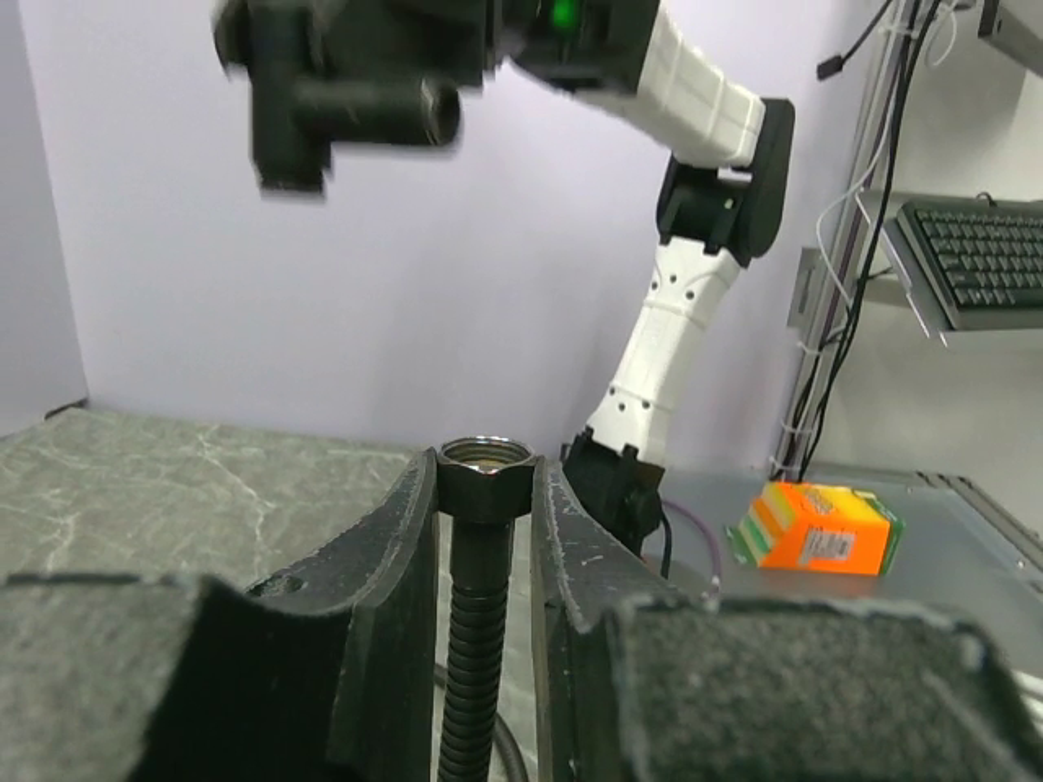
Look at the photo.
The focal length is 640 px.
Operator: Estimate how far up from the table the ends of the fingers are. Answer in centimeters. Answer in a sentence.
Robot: I'd estimate 33.0 centimetres.
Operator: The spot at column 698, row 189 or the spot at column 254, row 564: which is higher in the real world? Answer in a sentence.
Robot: The spot at column 698, row 189 is higher.
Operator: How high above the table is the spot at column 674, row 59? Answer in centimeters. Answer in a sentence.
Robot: It's 45.9 centimetres up.
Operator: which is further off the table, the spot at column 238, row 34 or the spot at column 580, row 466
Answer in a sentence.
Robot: It's the spot at column 238, row 34.
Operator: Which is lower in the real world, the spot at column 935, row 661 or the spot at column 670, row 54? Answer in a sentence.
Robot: It's the spot at column 935, row 661.
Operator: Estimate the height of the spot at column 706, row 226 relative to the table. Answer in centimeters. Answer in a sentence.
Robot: It's 34.6 centimetres up.
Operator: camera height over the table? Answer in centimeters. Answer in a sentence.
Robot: The camera is at 40.2 centimetres.
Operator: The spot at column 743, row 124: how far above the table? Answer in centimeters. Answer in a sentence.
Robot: It's 42.8 centimetres up.
